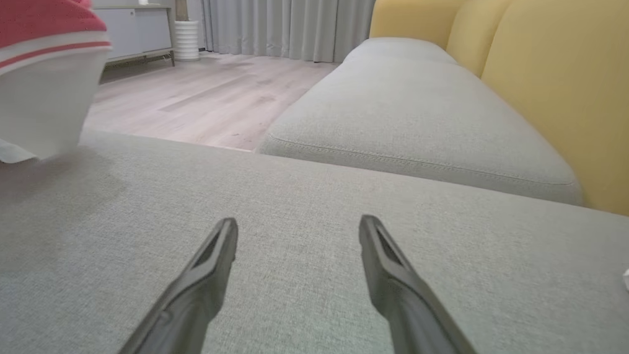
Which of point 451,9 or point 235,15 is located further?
point 235,15

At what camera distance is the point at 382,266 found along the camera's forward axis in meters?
0.081

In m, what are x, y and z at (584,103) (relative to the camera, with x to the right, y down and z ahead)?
(0.496, -0.135, 0.589)

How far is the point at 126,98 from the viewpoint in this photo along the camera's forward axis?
72.94 inches

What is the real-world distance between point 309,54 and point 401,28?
1.300 meters

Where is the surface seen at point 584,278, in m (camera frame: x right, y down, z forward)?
(0.193, 0.073, 0.218)

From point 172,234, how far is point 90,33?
21.3 centimetres

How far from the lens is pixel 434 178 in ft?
1.619

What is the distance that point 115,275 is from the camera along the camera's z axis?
0.180 meters

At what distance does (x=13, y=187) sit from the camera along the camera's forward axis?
0.854 ft

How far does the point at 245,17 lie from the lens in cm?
353.3

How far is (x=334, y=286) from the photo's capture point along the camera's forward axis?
0.186 meters

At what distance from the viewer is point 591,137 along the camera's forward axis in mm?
540

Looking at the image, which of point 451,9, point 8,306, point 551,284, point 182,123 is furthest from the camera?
point 451,9

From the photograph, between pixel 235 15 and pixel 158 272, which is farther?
pixel 235 15

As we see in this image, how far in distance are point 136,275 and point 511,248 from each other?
0.272m

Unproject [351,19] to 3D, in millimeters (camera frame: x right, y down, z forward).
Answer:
(373, -1626, 3317)

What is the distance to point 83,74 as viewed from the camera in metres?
0.286

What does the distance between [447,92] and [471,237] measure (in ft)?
2.065

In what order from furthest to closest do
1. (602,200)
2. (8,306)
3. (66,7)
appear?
(602,200) > (66,7) > (8,306)

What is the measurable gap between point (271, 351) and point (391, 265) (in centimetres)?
10.1

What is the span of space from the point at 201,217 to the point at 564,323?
9.91 inches

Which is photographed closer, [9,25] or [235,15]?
[9,25]
